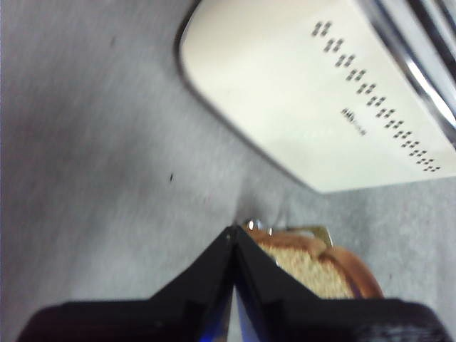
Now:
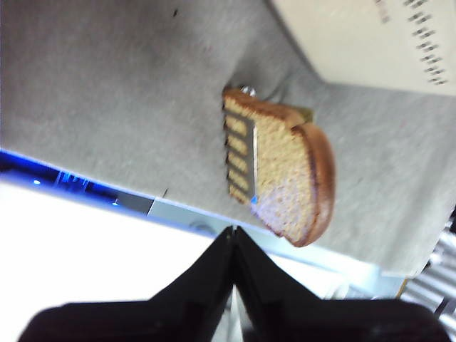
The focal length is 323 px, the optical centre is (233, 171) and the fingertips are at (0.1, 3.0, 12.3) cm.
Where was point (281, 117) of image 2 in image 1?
[302, 248]
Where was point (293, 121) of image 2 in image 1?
[316, 248]
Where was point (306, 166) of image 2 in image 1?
[349, 294]
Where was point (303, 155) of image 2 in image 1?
[341, 283]
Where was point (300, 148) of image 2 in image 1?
[335, 276]
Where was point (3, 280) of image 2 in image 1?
out of view
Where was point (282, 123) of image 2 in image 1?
[306, 253]
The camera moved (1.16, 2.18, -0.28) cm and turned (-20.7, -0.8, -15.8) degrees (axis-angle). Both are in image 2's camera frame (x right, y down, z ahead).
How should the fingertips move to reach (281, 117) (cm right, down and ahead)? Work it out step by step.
In image 1: (302, 248)
Lens distortion: small
Corrected for the turn = (302, 248) rotated by (20.7, 0.8, 15.8) degrees = (298, 147)
Shift in y = 147 − 117 = 30 px
Pixels from centre = 147 − 171 = -24 px
Depth = (focal length × move down − pixels from centre × move ahead) ÷ shift = (323 × 2.18 − (-24) × (-0.28)) ÷ 30 = (704.14 − 6.72) ÷ 30 = 697.42 ÷ 30 = 23.2 cm
Right of the camera = (x − centre x) × depth ÷ focal length = (281 − 233) × 23.2 ÷ 323 = 3.4 cm
Down from the camera = (y − centre y) × depth ÷ focal length = (117 − 171) × 23.2 ÷ 323 = -3.9 cm
Offset = (right, down, depth) − fingertips = (3.4, -3.9, 23.2) − (0.1, 3.0, 12.3) = (3.3, -6.9, 10.9) cm
Would closing now pinch that exact spot? no
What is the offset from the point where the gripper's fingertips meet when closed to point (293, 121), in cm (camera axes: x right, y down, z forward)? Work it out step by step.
In image 1: (316, 248)
Lens distortion: small
Corrected for the turn = (316, 248) rotated by (20.7, 0.8, 15.8) degrees = (311, 151)
Shift in y = 151 − 121 = 30 px
Pixels from centre = 151 − 171 = -20 px
Depth = (focal length × move down − pixels from centre × move ahead) ÷ shift = (323 × 2.18 − (-20) × (-0.28)) ÷ 30 = (704.14 − 5.6) ÷ 30 = 698.54 ÷ 30 = 23.3 cm
Right of the camera = (x − centre x) × depth ÷ focal length = (293 − 233) × 23.3 ÷ 323 = 4.3 cm
Down from the camera = (y − centre y) × depth ÷ focal length = (121 − 171) × 23.3 ÷ 323 = -3.6 cm
Offset = (right, down, depth) − fingertips = (4.3, -3.6, 23.3) − (0.1, 3.0, 12.3) = (4.2, -6.6, 11.0) cm
Would closing now pinch that exact spot? no
